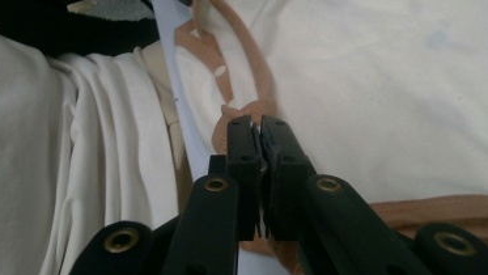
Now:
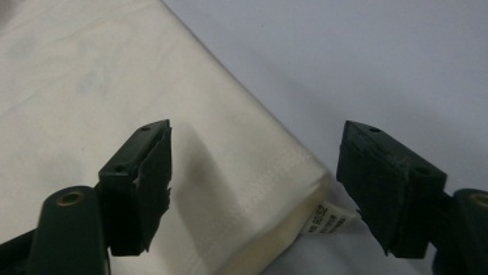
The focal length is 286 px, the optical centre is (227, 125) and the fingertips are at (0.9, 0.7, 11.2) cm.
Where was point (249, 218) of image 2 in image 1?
out of view
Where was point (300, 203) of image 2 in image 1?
out of view
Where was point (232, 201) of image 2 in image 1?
out of view
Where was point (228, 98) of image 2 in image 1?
out of view
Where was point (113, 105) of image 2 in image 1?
[482, 65]
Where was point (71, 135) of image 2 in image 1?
[439, 83]
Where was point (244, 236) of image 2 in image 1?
out of view
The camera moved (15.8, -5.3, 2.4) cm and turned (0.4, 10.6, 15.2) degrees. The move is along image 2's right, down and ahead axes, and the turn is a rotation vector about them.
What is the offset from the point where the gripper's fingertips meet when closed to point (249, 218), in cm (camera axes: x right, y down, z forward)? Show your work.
Same point in image 1: out of view, so can't triangulate
Depth by eye ≈ 10.4 cm
Right of the camera = (x - centre x) × depth / focal length = (249 - 227) × 10.4 / 286 = 0.8 cm
Down from the camera = (y - centre y) × depth / focal length = (218 - 125) × 10.4 / 286 = 3.4 cm
From the fingertips = (right, down, depth) - fingertips = (0.8, 3.4, 10.4) - (0.9, 0.7, 11.2) = (-0.1, 2.7, -0.8) cm
Is that point where the fingertips would close? no
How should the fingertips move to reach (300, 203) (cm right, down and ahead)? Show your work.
Same point in image 1: out of view, so can't triangulate
Depth by eye ≈ 10.1 cm
Right of the camera = (x - centre x) × depth / focal length = (300 - 227) × 10.1 / 286 = 2.6 cm
Down from the camera = (y - centre y) × depth / focal length = (203 - 125) × 10.1 / 286 = 2.8 cm
From the fingertips = (right, down, depth) - fingertips = (2.6, 2.8, 10.1) - (0.9, 0.7, 11.2) = (1.7, 2.1, -1.1) cm
Is that point where the fingertips would close? maybe
